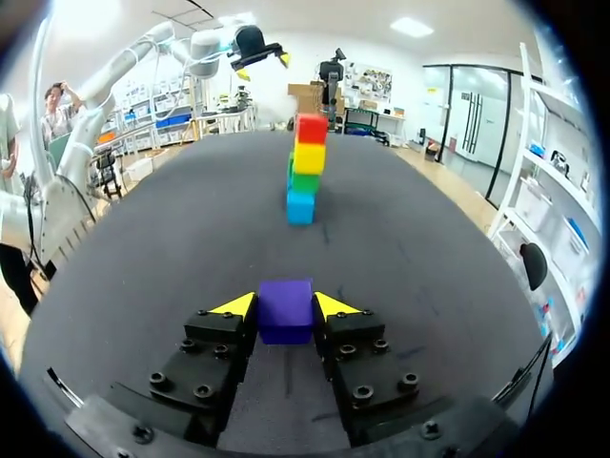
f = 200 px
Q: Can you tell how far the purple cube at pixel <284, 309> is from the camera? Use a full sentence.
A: The estimated depth of the purple cube at pixel <284, 309> from the camera is 9.7 centimetres.
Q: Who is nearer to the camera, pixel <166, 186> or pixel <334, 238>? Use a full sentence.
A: Comparing pixel <166, 186> with pixel <334, 238>, the nearer to the camera is pixel <334, 238>.
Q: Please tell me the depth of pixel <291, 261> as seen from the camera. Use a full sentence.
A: From the viewpoint of this photo, pixel <291, 261> is 19.4 centimetres away.
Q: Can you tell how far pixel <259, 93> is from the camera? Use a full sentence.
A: The z-distance from the camera to pixel <259, 93> is 352.9 centimetres.
